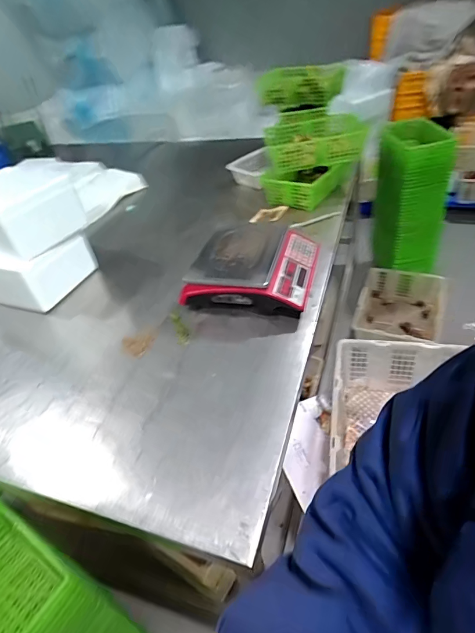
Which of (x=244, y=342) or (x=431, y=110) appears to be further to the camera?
(x=431, y=110)

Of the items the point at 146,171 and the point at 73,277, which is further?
the point at 146,171

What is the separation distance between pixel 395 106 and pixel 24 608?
2.530 metres

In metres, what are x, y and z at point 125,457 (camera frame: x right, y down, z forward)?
(-0.214, 0.268, 0.737)

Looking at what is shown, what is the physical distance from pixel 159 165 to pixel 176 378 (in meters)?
1.323

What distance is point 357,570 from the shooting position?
0.317 m

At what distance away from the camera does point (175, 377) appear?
0.862m

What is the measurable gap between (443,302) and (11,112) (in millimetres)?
2398

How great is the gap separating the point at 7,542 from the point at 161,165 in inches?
61.97

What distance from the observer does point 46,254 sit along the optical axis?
3.352 feet

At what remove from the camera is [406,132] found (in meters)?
1.460

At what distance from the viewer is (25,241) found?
3.161 ft

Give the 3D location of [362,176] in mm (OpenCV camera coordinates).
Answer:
(673, -755, 2096)

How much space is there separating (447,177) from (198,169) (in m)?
1.065

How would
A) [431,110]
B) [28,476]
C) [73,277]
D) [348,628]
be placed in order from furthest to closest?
[431,110], [73,277], [28,476], [348,628]

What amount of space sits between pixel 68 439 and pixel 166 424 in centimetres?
20.2

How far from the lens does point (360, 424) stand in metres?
1.035

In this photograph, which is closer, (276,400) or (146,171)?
(276,400)

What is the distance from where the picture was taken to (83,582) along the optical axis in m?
0.712

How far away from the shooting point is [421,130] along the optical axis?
1419mm

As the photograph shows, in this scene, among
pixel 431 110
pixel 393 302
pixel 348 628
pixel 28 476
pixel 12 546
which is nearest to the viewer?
pixel 348 628

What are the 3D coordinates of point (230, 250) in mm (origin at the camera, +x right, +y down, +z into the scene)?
(-17, -173, 1009)

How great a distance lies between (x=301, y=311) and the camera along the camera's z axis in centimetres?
93.5
